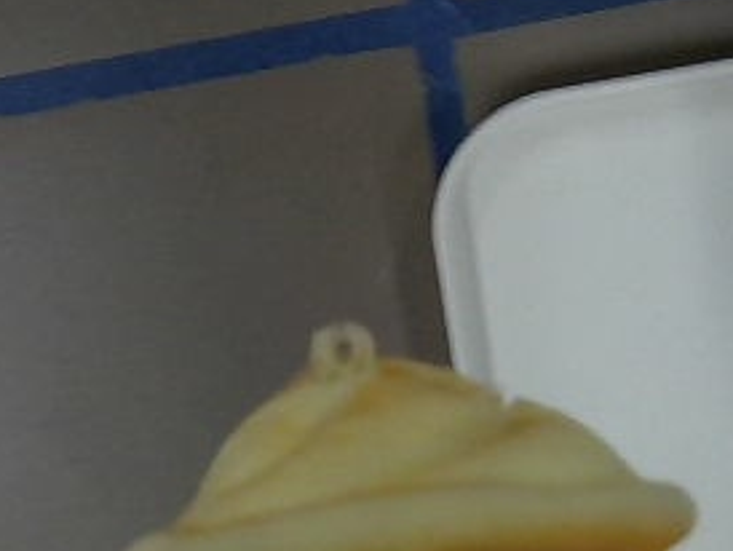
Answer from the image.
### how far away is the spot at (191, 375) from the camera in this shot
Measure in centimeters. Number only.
34.7

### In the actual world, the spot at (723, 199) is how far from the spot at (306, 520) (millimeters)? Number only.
249

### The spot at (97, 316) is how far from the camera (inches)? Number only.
13.3

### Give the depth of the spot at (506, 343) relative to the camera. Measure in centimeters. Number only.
34.9

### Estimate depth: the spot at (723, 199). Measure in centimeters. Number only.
33.8

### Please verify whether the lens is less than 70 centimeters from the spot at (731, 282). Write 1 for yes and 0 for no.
1

